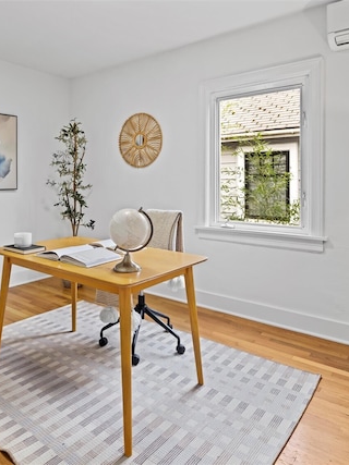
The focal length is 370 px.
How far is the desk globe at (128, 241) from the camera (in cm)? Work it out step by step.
Edge pixels: (131, 208), (131, 273)
True size ~ 31.4 cm
Size in the image = 273 - 208 = 65 px
Depth = focal length * true size / size in the image = 370 * 31.4 / 65 = 178.7 cm
